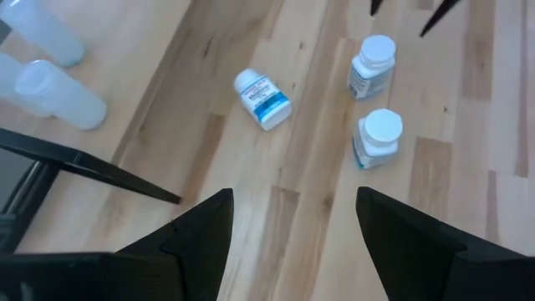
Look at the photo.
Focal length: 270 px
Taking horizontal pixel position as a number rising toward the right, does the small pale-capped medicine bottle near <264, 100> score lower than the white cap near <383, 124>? yes
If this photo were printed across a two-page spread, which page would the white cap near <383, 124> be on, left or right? right
